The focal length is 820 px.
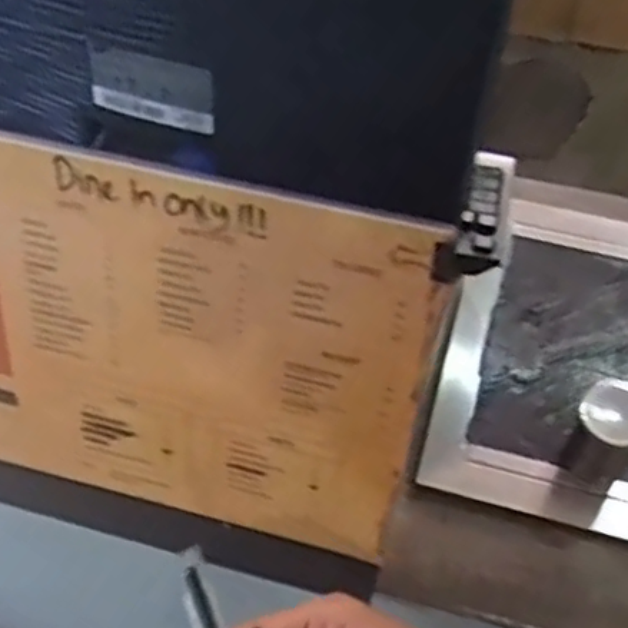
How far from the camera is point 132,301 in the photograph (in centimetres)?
58.4

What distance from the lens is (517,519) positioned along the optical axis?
0.787m

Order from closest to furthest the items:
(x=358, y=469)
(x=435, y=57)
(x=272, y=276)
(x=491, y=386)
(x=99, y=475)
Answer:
(x=435, y=57) → (x=272, y=276) → (x=358, y=469) → (x=99, y=475) → (x=491, y=386)

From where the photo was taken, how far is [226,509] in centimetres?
66.7

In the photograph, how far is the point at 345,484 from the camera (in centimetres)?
61.9

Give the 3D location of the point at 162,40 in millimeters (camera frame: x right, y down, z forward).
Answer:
(-97, -173, 543)

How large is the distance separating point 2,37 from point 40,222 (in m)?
0.133

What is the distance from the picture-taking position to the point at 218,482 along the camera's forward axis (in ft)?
2.145

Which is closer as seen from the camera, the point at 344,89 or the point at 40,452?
the point at 344,89

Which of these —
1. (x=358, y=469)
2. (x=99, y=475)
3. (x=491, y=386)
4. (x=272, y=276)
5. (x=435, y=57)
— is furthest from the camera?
(x=491, y=386)

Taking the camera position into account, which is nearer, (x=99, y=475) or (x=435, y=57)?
(x=435, y=57)

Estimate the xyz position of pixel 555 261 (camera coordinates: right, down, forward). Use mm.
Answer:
(293, -62, 1001)

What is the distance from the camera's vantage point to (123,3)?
536mm

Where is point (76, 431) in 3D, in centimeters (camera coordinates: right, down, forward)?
(-19.5, 9.7, 66.5)

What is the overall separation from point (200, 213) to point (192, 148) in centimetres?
8.3

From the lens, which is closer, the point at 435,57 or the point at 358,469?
the point at 435,57

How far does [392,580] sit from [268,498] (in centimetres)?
18.9

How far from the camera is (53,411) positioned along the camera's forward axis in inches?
26.10

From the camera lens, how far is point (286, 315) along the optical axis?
21.84 inches

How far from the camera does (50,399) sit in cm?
65.6

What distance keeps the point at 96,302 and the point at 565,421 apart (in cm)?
50.9

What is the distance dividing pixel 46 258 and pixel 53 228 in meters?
0.026

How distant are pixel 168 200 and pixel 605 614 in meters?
0.552
